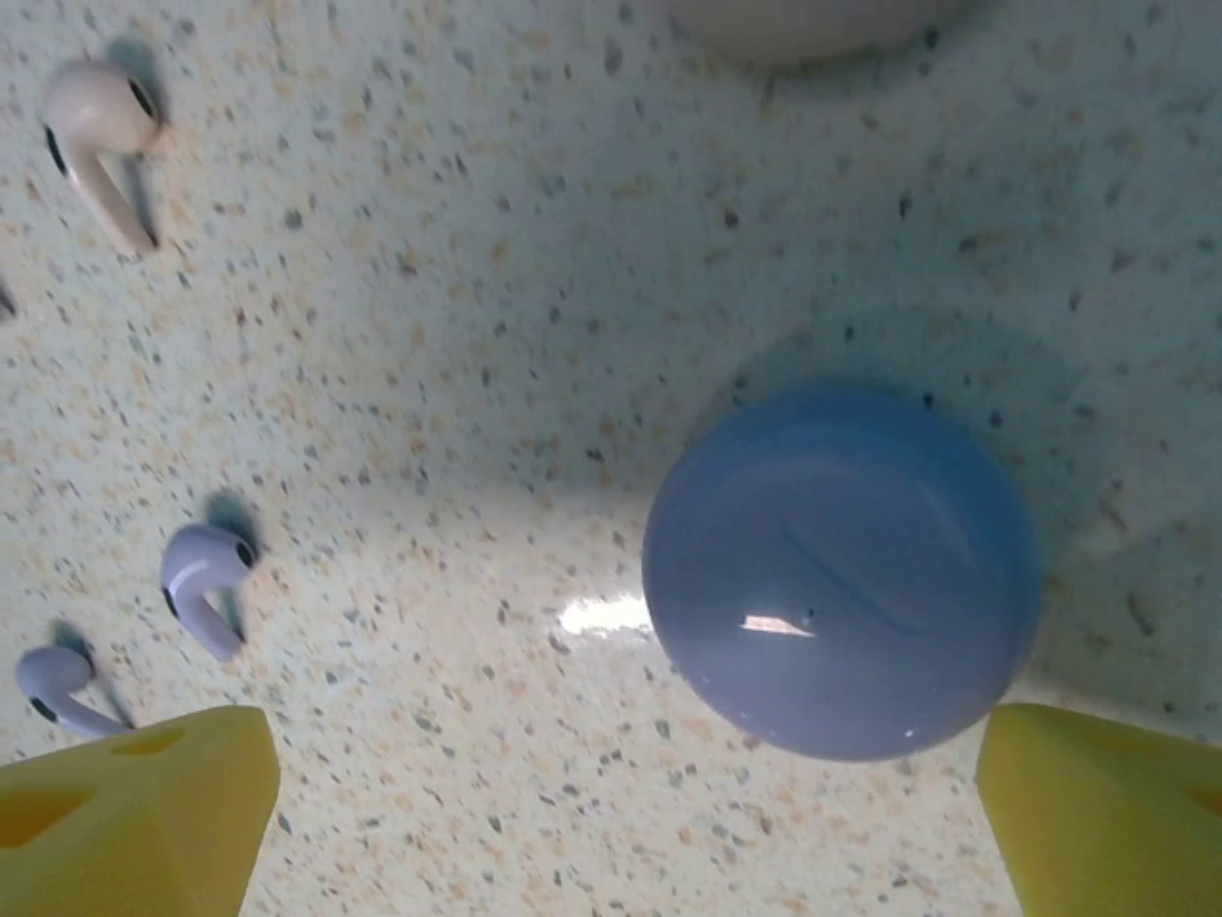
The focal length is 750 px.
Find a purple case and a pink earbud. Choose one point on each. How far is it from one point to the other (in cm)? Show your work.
Purple case: at (841, 570), depth: about 9.1 cm
Pink earbud: at (100, 119), depth: about 12.7 cm
Difference across the image: about 13.6 cm
Depth difference = 12.7 - 9.1 = 3.6 cm
Straight-line distance = sqrt(difference across the image^2 + depth difference^2) = sqrt(13.6^2 + 3.6^2) = 14.1 cm
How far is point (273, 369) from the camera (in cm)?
13.9
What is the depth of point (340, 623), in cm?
15.0
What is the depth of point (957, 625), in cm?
8.7
